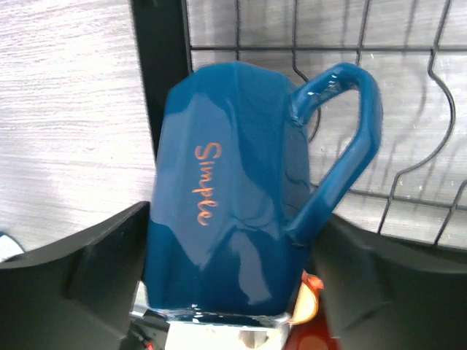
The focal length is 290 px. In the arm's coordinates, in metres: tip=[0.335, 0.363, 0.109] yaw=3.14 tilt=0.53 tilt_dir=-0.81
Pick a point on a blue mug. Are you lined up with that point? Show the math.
Blue mug: pixel (233, 219)
Spot straight below the gripper: (229, 209)
Gap right in the image: about 0.020 m
Gap up in the image: about 0.030 m, after correcting for the viewing angle (in raw pixels, the point is below the landing spot)
Image right, in the arm's axes = (cos(yaw), sin(yaw)) = (cos(3.14), sin(3.14)) = (-1.000, 0.002)
Image up, in the arm's axes = (-sin(yaw), cos(yaw)) = (-0.002, -1.000)
Move = gap right * image right + gap up * image up = 0.020 * (-1.000, 0.002) + 0.030 * (-0.002, -1.000) = (-0.020, -0.030) m
Goal = tip + move = (0.335, 0.363) + (-0.020, -0.030) = (0.315, 0.333) m
Length of the move = sqrt((-0.020)^2 + (-0.030)^2) = 0.036 m
Lined up (within 0.02 m)? 0.036 >= 0.02, so no
